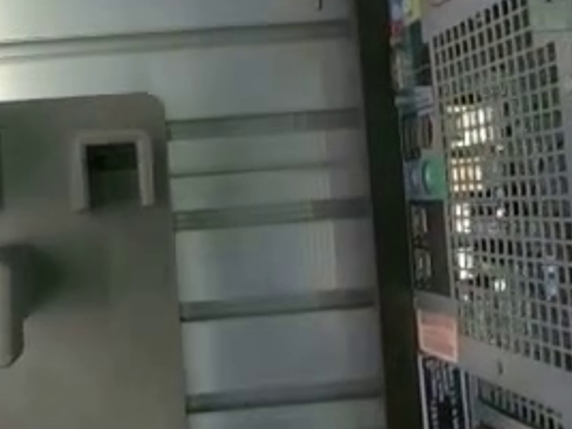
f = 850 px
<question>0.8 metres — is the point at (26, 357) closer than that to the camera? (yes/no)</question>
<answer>yes</answer>
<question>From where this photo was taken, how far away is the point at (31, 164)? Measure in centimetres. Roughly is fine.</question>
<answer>35 centimetres</answer>
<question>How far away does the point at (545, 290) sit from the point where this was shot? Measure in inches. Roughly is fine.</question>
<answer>10 inches</answer>
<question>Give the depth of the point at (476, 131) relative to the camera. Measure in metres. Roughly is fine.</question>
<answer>0.30 metres</answer>
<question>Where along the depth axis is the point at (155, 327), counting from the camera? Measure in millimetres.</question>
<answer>362 millimetres</answer>
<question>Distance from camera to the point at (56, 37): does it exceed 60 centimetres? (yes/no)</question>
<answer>no</answer>
